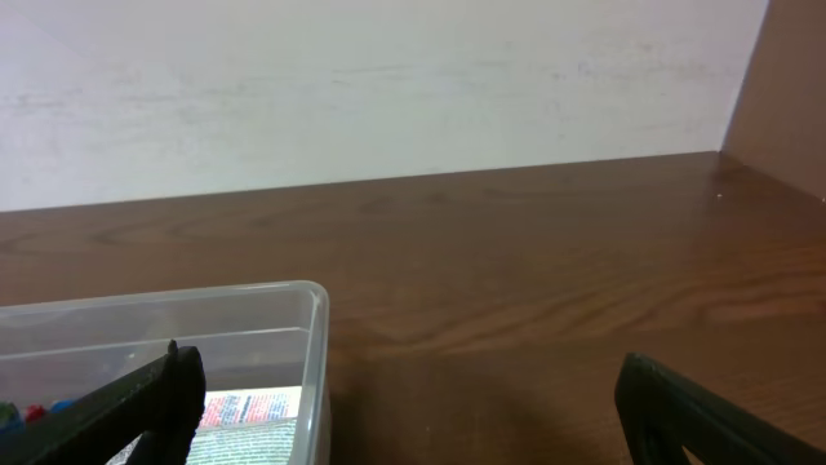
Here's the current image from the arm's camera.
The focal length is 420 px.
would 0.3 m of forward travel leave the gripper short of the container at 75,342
nope
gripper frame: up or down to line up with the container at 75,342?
It's down.
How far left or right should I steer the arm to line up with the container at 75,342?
Should be 22.7 cm to the left.
